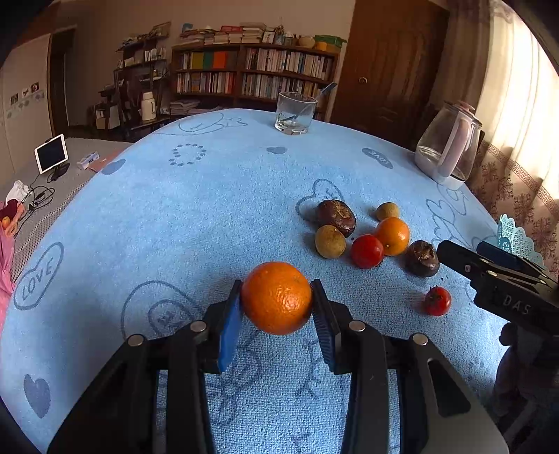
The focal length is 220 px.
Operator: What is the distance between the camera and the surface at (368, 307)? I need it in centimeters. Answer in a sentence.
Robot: The distance between the lens and the surface at (368, 307) is 14.9 cm.
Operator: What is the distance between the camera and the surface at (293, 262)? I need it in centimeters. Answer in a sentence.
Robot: The distance between the lens and the surface at (293, 262) is 17.0 cm.
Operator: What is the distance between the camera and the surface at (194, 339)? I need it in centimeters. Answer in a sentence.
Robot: The distance between the lens and the surface at (194, 339) is 6.6 cm.
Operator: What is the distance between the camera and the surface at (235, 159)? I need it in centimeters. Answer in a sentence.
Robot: The distance between the lens and the surface at (235, 159) is 26.7 cm.
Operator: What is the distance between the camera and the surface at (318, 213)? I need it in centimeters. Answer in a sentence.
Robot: The distance between the lens and the surface at (318, 213) is 19.8 cm.
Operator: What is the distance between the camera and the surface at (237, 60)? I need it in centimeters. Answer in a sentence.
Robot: The distance between the lens and the surface at (237, 60) is 145.8 cm.
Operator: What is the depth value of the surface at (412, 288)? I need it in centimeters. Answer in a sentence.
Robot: The z-distance from the camera to the surface at (412, 288) is 16.5 cm.
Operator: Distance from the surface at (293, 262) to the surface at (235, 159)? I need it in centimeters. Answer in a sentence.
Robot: Taking depth into account, the surface at (235, 159) and the surface at (293, 262) are 16.7 cm apart.
